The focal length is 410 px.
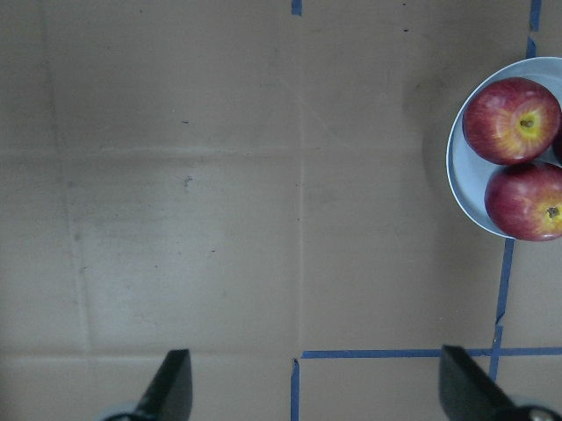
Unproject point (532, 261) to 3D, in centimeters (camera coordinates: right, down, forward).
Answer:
(28.2, 5.6, 45.8)

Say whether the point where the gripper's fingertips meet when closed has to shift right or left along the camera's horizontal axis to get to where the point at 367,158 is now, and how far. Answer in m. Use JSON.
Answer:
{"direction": "right", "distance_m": 0.078}

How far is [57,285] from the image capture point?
460mm

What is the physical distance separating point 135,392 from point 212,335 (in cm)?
12.3

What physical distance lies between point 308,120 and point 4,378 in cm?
46.9

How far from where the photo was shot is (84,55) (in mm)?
405

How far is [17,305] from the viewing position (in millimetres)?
465

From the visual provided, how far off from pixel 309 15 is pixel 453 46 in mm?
147

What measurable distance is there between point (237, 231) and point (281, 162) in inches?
3.54

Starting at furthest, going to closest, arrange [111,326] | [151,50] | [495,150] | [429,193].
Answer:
[111,326] → [429,193] → [151,50] → [495,150]

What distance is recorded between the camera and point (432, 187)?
43.8cm

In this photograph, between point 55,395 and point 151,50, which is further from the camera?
point 55,395

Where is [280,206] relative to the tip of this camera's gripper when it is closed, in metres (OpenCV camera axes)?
(-0.014, -0.064, 0.281)

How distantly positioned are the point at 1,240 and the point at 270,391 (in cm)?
35.2

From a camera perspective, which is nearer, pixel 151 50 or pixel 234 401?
pixel 151 50

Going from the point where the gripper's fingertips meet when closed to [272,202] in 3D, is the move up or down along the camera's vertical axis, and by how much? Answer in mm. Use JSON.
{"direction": "up", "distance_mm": 68}

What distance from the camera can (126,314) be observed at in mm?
468

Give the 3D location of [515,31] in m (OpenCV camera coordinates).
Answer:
(0.232, -0.180, 0.403)

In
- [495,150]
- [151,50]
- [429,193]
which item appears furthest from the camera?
[429,193]

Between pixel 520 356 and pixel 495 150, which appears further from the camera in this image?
pixel 520 356

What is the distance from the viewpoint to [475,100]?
1.225 ft

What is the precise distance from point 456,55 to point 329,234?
8.78 inches

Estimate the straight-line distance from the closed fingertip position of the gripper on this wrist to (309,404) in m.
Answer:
0.382

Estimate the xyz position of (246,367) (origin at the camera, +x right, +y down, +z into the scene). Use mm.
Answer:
(-43, 186, 485)

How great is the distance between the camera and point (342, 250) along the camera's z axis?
0.454m

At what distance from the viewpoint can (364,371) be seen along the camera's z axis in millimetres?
488

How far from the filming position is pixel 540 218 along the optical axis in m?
0.372
